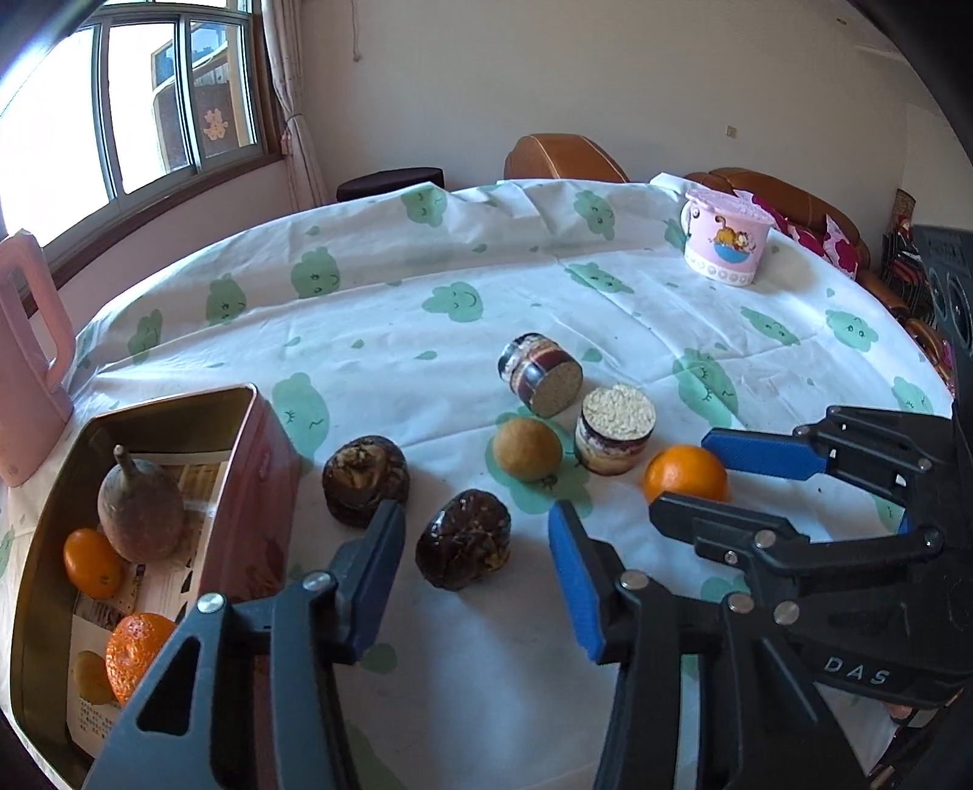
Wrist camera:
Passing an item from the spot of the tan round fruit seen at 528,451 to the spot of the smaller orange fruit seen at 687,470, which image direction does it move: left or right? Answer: right
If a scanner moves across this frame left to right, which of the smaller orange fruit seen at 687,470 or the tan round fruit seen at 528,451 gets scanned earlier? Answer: the tan round fruit
